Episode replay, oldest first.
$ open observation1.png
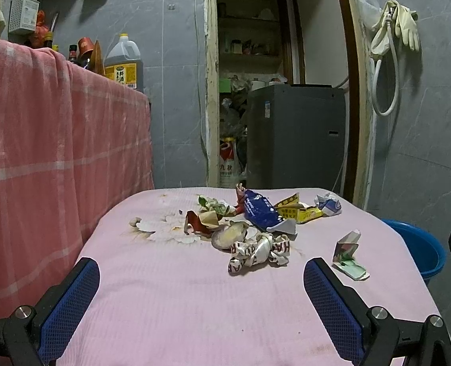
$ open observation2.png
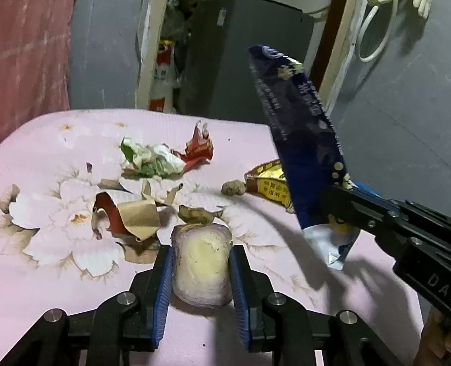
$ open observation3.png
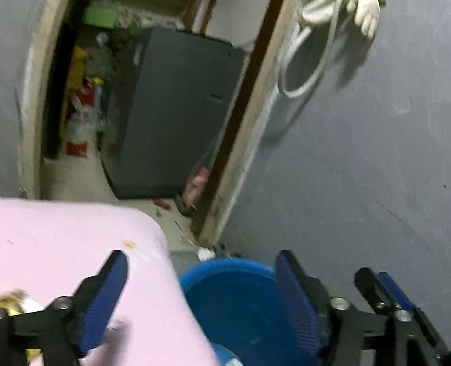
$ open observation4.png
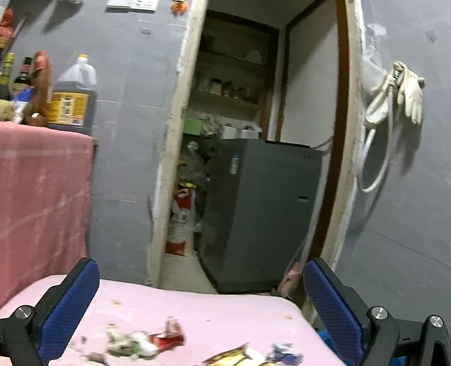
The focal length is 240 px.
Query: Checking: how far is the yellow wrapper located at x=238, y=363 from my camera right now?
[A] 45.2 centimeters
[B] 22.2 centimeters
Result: B
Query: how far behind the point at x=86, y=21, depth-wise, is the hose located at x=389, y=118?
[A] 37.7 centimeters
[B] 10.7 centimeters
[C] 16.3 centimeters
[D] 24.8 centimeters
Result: C
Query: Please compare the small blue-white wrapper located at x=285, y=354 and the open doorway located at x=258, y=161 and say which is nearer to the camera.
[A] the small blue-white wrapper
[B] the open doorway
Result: A
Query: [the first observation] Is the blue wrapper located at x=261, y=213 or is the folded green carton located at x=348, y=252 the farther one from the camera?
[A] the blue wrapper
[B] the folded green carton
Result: A
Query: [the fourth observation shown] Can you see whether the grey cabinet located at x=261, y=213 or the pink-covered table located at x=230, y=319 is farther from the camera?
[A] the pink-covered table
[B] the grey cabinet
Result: B
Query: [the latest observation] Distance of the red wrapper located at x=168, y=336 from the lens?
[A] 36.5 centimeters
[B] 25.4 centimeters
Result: B
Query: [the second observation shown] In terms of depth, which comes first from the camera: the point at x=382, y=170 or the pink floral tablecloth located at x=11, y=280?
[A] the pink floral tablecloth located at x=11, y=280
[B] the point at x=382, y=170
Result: A
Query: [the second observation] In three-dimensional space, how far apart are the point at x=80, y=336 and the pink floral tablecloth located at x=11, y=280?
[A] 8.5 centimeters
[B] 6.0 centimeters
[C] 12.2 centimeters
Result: A
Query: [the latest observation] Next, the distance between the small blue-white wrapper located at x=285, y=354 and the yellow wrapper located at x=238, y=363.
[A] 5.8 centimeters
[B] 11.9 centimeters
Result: A
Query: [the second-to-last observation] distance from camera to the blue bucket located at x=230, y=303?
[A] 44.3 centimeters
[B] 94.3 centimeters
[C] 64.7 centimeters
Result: A
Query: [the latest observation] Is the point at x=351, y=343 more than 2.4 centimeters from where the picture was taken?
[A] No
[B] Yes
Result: B
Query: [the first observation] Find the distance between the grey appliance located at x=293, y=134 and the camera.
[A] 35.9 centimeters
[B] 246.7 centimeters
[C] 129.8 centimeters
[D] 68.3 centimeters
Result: C
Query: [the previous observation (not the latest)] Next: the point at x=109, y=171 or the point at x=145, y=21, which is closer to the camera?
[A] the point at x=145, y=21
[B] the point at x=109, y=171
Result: B
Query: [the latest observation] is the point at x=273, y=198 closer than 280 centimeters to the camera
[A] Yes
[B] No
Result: A
